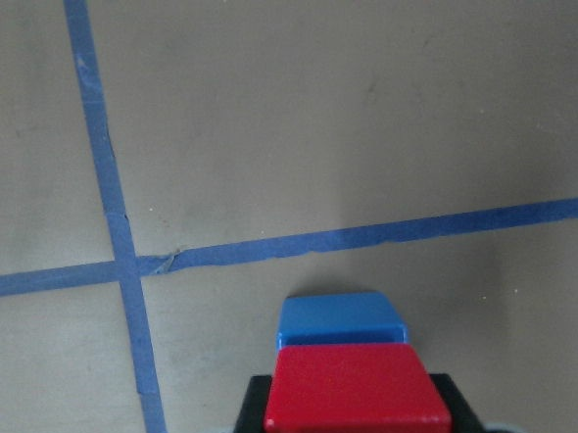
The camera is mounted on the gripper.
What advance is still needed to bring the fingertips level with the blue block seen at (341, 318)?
around 25 mm
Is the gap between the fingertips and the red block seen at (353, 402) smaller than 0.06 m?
yep
